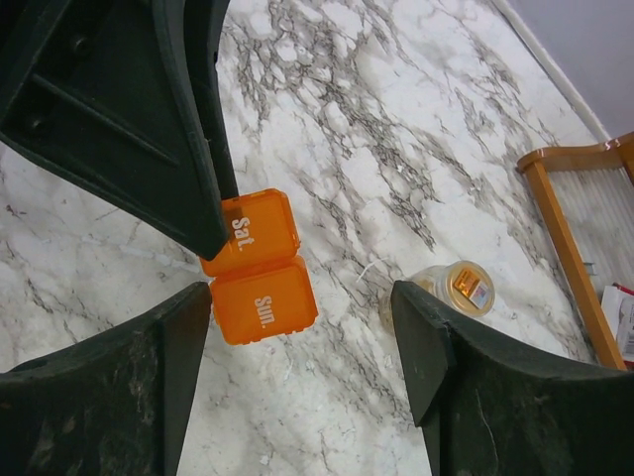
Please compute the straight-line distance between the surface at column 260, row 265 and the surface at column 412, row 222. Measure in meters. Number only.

0.256

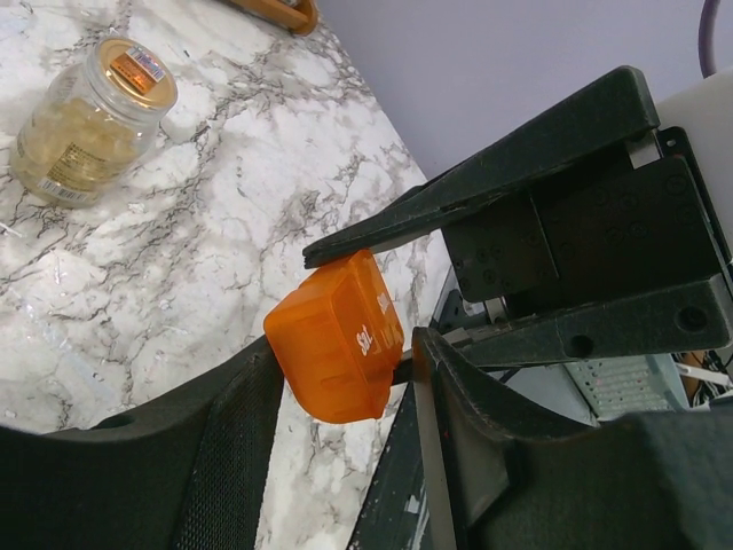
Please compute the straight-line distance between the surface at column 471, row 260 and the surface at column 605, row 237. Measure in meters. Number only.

0.058

